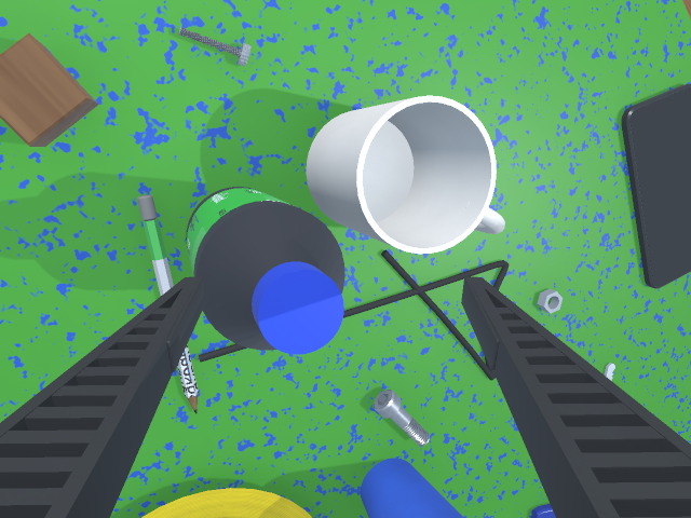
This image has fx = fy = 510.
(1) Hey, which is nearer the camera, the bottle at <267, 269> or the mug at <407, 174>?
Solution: the bottle
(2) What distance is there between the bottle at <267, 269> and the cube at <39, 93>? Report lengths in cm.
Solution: around 15.1 centimetres
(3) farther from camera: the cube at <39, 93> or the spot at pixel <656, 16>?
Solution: the spot at pixel <656, 16>
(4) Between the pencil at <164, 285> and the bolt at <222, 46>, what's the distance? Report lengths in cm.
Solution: around 14.2 centimetres
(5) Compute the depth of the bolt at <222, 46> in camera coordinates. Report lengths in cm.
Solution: around 28.6 centimetres
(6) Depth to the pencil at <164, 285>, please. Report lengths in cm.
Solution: around 30.1 centimetres
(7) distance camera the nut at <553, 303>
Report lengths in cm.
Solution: around 40.8 centimetres
